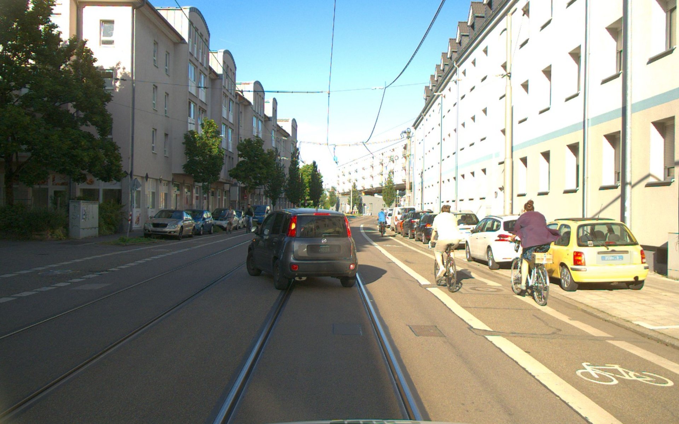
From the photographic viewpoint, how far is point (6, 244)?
74.4 feet

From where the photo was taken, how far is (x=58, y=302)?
9.16 m

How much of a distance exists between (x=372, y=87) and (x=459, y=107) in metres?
17.6

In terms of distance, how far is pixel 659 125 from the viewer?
14.6m

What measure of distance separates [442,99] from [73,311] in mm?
38861

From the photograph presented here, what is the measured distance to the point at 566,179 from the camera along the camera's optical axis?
19.9 metres

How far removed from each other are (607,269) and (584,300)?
1.03m

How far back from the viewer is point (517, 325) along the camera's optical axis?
8.14m

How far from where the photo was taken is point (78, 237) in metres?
25.4

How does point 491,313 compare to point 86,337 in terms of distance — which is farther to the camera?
point 491,313

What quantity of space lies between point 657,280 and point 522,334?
6.91 m

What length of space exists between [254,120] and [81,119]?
38779 mm

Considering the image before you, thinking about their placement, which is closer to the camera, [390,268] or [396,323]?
[396,323]

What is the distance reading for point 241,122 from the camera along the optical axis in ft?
210

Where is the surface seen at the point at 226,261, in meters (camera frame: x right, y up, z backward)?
(-3.48, -1.49, -16.82)

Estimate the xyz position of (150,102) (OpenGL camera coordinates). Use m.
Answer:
(-12.28, 6.40, -36.06)

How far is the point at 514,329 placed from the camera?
790cm

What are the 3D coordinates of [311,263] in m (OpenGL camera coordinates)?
(-0.63, -0.96, -10.54)

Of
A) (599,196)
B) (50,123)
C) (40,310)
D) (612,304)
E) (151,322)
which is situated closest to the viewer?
(151,322)

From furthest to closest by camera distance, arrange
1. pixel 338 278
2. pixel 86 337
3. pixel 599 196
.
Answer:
pixel 599 196 → pixel 338 278 → pixel 86 337

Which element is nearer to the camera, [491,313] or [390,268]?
[491,313]

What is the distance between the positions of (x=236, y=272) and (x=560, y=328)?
807 centimetres

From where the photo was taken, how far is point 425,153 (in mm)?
55460
